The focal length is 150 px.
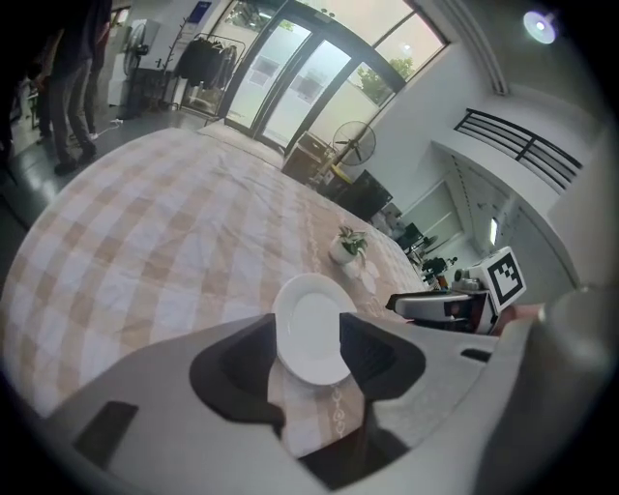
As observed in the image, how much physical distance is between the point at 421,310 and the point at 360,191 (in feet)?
8.404

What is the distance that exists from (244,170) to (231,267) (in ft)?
0.855

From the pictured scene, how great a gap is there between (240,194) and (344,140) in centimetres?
273.8

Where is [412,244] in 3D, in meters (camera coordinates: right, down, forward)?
(3.012, 0.077, 3.532)

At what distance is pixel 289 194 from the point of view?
37.4 centimetres

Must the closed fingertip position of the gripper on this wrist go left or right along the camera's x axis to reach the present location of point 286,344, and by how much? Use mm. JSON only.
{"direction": "left", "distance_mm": 30}

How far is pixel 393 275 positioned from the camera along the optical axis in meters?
0.459

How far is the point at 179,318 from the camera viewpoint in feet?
0.349

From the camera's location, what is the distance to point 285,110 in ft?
7.066

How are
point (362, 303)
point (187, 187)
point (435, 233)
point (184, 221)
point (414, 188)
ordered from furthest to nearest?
point (435, 233)
point (414, 188)
point (362, 303)
point (187, 187)
point (184, 221)

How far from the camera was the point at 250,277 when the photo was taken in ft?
0.596

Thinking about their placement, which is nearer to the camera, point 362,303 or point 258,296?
point 258,296

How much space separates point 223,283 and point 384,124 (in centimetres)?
332.0

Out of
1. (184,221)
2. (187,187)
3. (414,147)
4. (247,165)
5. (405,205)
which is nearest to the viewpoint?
(184,221)

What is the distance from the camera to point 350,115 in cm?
217.7

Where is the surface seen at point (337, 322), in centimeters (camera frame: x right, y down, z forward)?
(5.1, 13.1, 21.3)

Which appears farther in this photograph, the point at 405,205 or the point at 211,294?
the point at 405,205

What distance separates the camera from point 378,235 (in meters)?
0.627

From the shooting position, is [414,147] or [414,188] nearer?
[414,147]

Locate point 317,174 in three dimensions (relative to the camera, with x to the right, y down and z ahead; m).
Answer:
(0.204, -1.130, 2.301)

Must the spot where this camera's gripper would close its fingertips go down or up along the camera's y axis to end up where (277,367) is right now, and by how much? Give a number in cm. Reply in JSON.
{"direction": "down", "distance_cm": 8.8}

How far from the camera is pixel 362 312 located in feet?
0.867

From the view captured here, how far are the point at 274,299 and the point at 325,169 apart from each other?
2549mm

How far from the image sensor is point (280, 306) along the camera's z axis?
0.171m

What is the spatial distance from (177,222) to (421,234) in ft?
15.336

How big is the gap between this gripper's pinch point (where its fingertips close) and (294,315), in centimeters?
8.9

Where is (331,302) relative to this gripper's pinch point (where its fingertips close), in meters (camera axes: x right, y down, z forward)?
(0.035, 0.049, 0.121)
